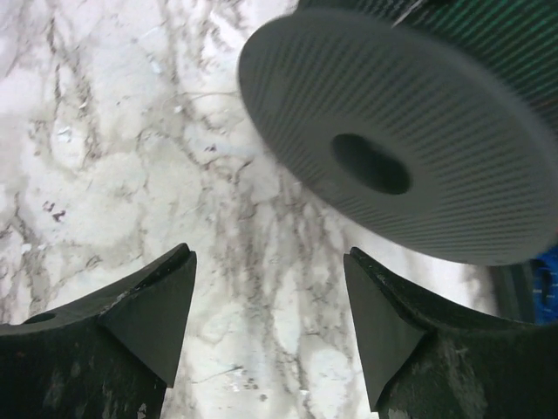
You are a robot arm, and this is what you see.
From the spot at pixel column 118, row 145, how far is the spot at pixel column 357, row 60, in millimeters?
Roughly 229 mm.
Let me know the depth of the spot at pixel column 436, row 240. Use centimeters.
Roughly 21.9 cm.
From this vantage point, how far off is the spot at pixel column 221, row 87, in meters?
Roughly 0.316 m.
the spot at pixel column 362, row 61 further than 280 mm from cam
No.
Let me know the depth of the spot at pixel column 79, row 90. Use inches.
Roughly 11.4 in.
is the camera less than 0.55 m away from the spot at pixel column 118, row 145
Yes.
